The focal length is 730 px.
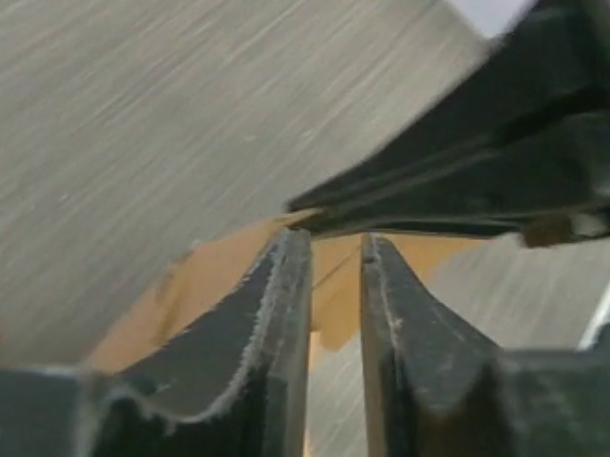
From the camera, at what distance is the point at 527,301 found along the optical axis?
618 mm

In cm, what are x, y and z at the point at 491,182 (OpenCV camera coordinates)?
(5.3, -1.3, 20.5)

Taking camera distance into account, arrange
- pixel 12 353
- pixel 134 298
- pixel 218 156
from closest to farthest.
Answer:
pixel 12 353 → pixel 134 298 → pixel 218 156

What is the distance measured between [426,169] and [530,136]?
1.59 inches

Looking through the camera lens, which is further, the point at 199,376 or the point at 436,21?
the point at 436,21

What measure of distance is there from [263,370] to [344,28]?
1.925 feet

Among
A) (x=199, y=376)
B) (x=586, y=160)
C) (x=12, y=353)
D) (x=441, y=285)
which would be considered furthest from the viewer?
(x=441, y=285)

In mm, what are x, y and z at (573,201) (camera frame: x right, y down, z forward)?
(68, -7, 182)

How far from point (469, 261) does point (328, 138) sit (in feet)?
0.511

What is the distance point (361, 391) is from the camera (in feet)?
1.732

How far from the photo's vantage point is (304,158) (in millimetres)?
572

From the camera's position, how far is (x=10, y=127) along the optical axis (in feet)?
1.594

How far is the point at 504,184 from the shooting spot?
0.660 ft

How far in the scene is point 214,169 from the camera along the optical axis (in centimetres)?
53.8

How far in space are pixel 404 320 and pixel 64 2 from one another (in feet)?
1.662

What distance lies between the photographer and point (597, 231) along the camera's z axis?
222mm

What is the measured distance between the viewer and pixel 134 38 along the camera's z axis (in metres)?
0.546

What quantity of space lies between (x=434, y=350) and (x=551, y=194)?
0.383ft

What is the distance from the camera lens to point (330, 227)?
24.5 cm

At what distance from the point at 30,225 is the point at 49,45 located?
0.135 m

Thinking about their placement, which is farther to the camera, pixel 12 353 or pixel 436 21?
pixel 436 21

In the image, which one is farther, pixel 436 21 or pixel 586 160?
pixel 436 21

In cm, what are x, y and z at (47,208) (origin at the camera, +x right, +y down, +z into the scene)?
(-16.5, -1.3, 48.0)
